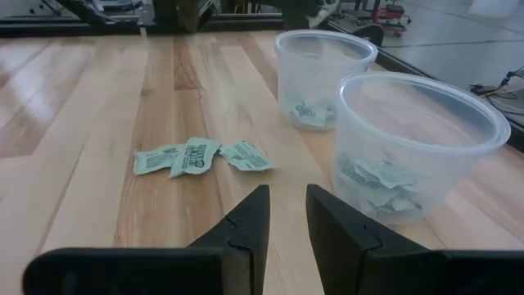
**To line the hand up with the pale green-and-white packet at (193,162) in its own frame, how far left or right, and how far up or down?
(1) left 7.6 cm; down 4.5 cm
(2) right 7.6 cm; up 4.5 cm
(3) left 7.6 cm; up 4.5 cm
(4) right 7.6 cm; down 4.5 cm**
(1) left 7.6 cm; down 4.5 cm

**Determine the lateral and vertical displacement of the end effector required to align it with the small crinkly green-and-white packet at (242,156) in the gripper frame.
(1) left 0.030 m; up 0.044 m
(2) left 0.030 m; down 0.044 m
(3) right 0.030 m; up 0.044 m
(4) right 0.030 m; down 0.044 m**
(2) left 0.030 m; down 0.044 m

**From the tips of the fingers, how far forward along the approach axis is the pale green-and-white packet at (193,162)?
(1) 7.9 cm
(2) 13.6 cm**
(2) 13.6 cm

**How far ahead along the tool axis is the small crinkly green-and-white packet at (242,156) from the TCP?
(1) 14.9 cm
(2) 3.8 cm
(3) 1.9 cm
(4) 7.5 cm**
(1) 14.9 cm

